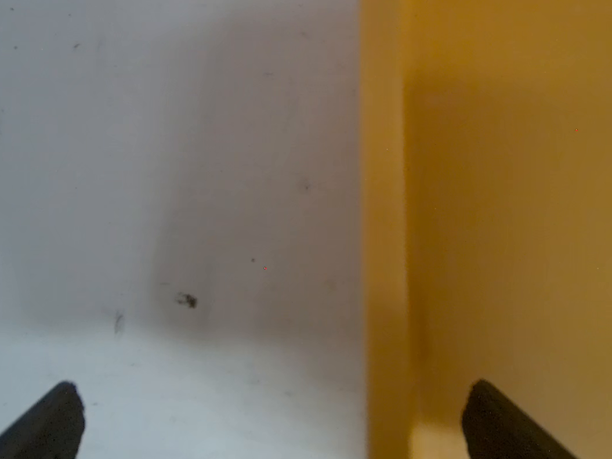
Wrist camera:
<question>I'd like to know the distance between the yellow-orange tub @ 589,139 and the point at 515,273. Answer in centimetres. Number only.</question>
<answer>3.9</answer>
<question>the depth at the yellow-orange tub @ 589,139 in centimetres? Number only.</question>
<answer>11.2</answer>
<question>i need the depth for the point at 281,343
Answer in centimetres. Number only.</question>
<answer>12.2</answer>
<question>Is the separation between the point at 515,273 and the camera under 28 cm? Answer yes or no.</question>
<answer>Yes</answer>
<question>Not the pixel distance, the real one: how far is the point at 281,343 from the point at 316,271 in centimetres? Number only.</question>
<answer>2.3</answer>
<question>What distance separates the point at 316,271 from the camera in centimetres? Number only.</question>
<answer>11.8</answer>
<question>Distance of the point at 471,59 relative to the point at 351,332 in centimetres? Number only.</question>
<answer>8.0</answer>
